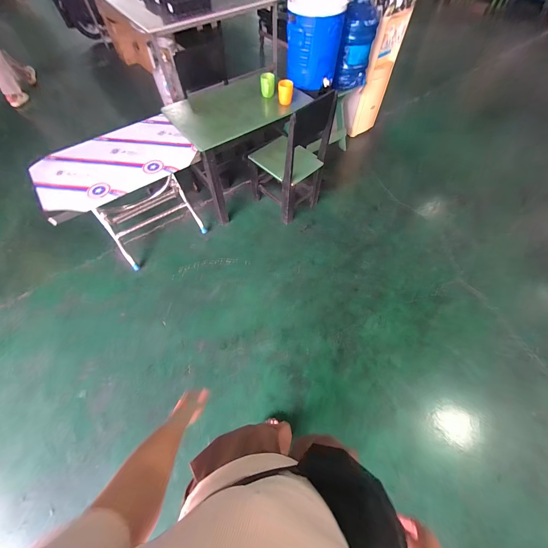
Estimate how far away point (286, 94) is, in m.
1.366
